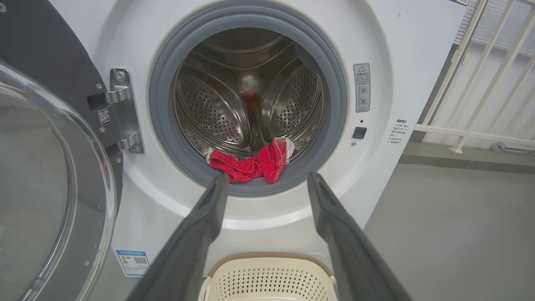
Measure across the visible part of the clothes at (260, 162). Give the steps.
Physical span ≈ 16.0 cm
Edges: (217, 169), (288, 158)
Span in the image = √((288 - 217)² + (169 - 158)²) = 72 px
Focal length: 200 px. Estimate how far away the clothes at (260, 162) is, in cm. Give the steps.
Depth = focal length × physical span / span in the image = 200 × 16.0 / 72 = 44.4 cm
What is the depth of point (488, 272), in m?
0.633
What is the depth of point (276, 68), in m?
0.627
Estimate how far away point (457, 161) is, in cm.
123.1
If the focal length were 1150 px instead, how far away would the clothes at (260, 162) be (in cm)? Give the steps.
Depth = focal length × physical span / span in the image = 1150 × 16.0 / 72 = 255.6 cm
